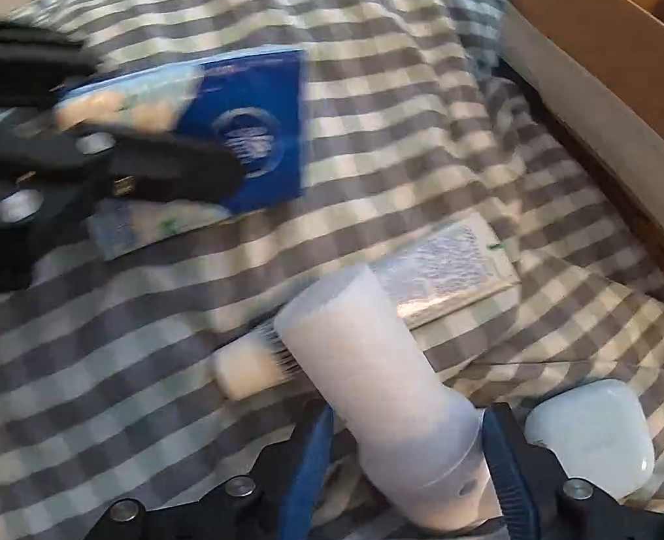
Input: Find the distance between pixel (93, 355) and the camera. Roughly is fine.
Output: 0.12 metres
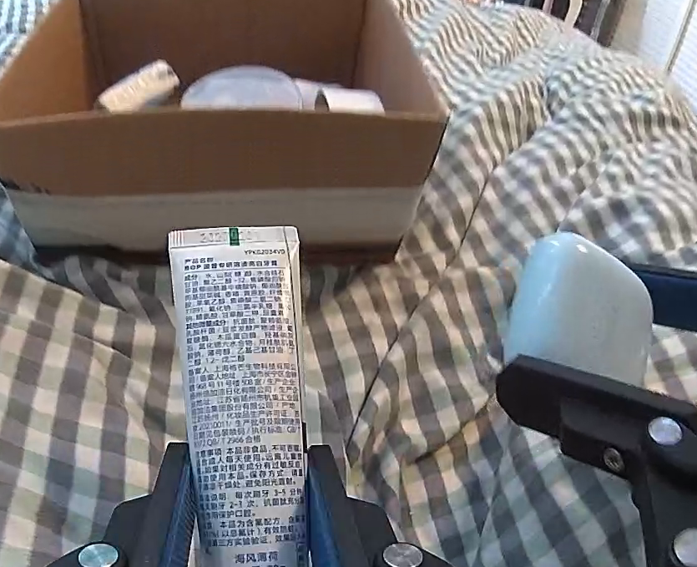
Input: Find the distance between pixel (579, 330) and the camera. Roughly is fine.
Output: 0.12 metres
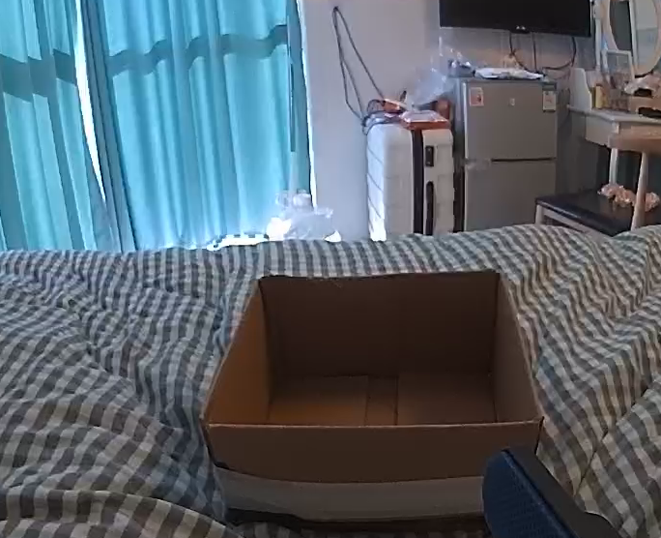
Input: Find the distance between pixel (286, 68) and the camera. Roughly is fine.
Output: 2.45 metres
